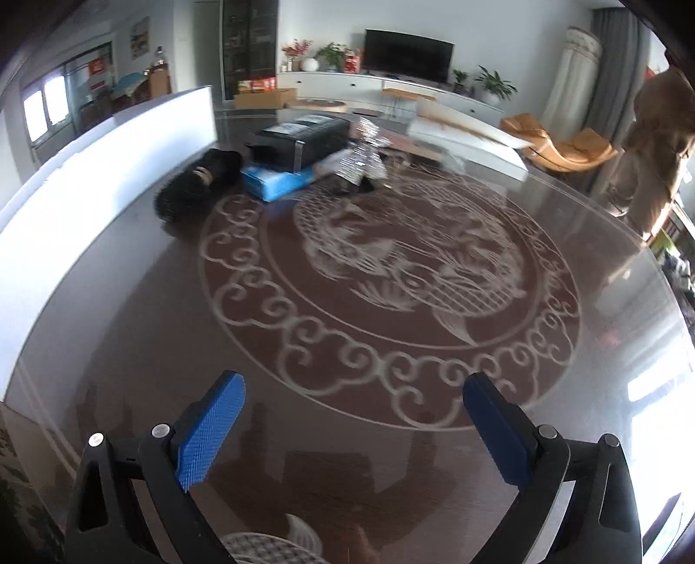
- What distance is the counter @ (130, 347) from the camera at? Reply in plain English.
- The distance from the camera to the counter @ (130, 347) is 13.3 centimeters.
- What distance is the black box @ (304, 139) from the camera at? Reply in plain English.
- The distance from the camera to the black box @ (304, 139) is 19.7 centimeters.
- What distance is the crinkled silver wrapper @ (365, 156) from the camera at? Reply in plain English.
- The distance from the camera to the crinkled silver wrapper @ (365, 156) is 21.7 centimeters.
